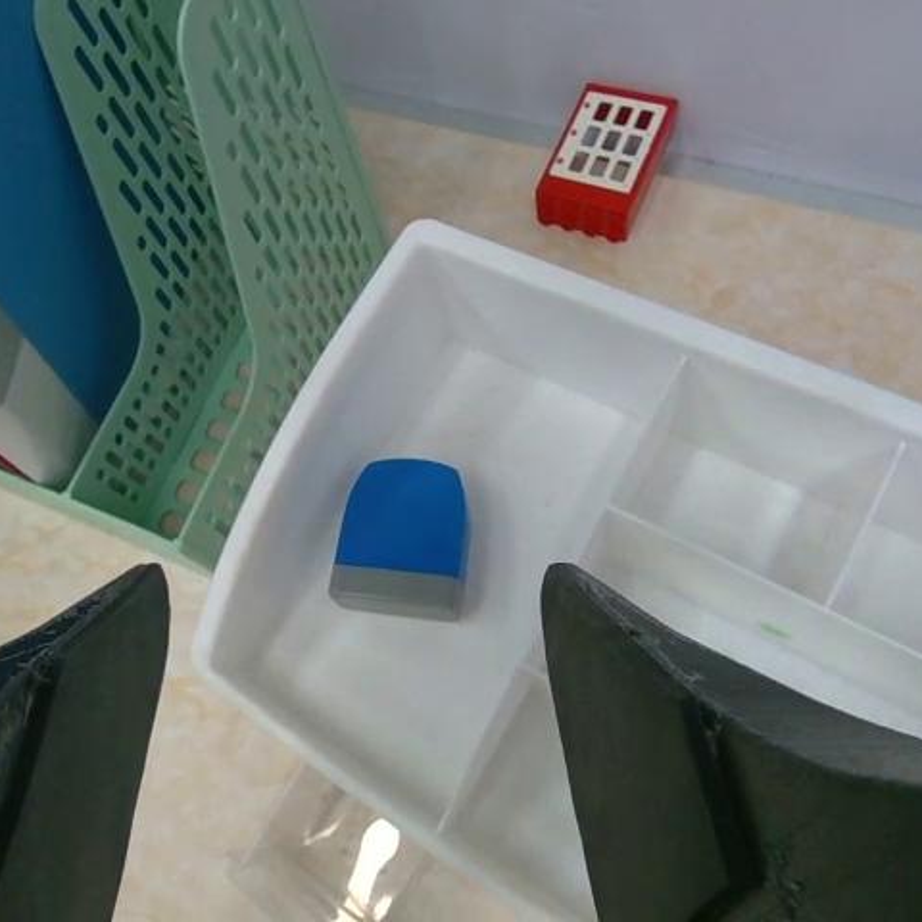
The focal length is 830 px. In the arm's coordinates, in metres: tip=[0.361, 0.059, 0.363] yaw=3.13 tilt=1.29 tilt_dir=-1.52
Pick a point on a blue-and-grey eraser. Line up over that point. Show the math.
Blue-and-grey eraser: pixel (402, 538)
Where the gripper would land: (448, 700)
Gap right in the image ≈ -0.012 m
Gap up in the image ≈ 0.050 m
Image right, in the arm's axes = (cos(yaw), sin(yaw)) = (cos(3.13), sin(3.13)) = (-1.000, 0.012)
Image up, in the arm's axes = (-sin(yaw), cos(yaw)) = (-0.012, -1.000)
Move = gap right × image right + gap up × image up = -0.012 × (-1.000, 0.012) + 0.050 × (-0.012, -1.000) = (0.011, -0.050) m
Goal = tip + move = (0.361, 0.059) + (0.011, -0.050) = (0.372, 0.009) m
Distance to move = √(0.011² + (-0.050)²) = 0.051 m
Lined up already (within 0.02 m)? 0.051 ≥ 0.02, so no
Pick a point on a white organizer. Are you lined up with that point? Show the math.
White organizer: pixel (905, 561)
Where the gripper would land: (448, 700)
Gap right in the image ≈ 0.149 m
Gap up in the image ≈ 0.038 m
Image right, in the arm's axes = (cos(yaw), sin(yaw)) = (cos(3.13), sin(3.13)) = (-1.000, 0.012)
Image up, in the arm's axes = (-sin(yaw), cos(yaw)) = (-0.012, -1.000)
Move = gap right × image right + gap up × image up = 0.149 × (-1.000, 0.012) + 0.038 × (-0.012, -1.000) = (-0.149, -0.036) m
Goal = tip + move = (0.361, 0.059) + (-0.149, -0.036) = (0.212, 0.023) m
Distance to move = √((-0.149)² + (-0.036)²) = 0.153 m
Lined up (within 0.02 m)? 0.153 ≥ 0.02, so no
